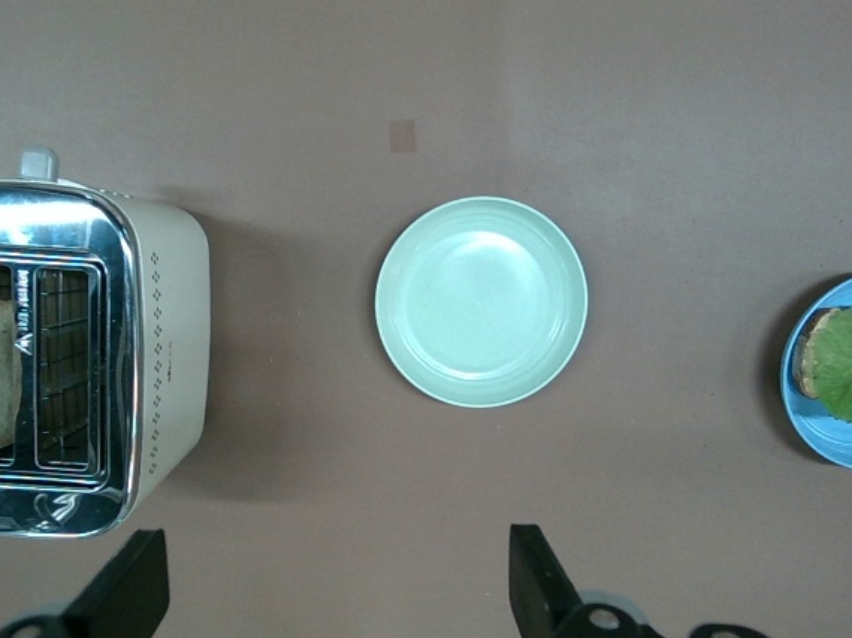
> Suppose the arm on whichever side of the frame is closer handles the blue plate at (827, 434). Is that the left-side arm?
no
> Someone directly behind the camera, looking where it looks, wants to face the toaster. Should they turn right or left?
left
